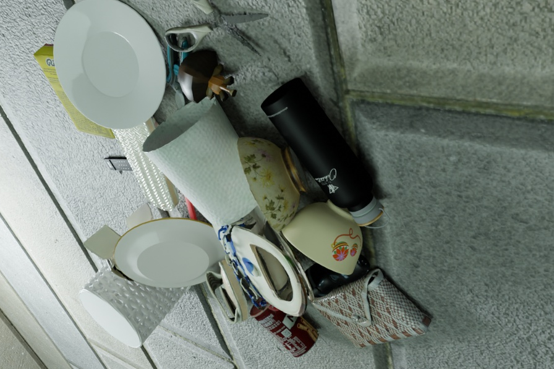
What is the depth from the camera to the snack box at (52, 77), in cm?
102.1
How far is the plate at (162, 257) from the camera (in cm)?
110.8
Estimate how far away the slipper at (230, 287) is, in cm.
109.6
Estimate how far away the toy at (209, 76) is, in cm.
78.3
